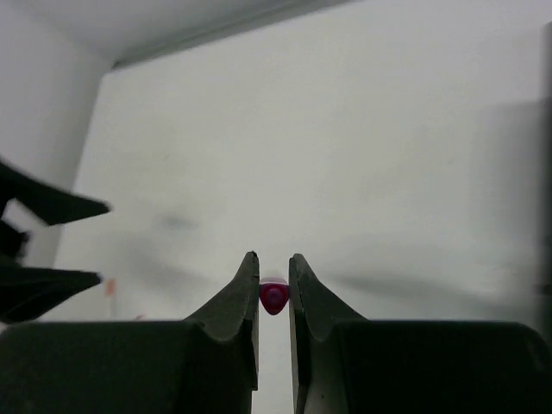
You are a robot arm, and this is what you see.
What's the distance to the surface at (x=24, y=241) from the camera position in cm? Roughly is fine. Answer: 36cm
At what distance from the camera does the surface at (x=504, y=236) appear in cm? Roughly is fine. Answer: 30cm
Please verify whether the lens is less than 90cm from the surface at (x=212, y=80). Reply YES or NO. Answer: YES
How far back from the lens is the surface at (x=69, y=111) in cm? Roughly is fine. Answer: 87cm
Which has the lower depth value, the surface at (x=161, y=78) or the surface at (x=313, y=136)? Answer: the surface at (x=313, y=136)
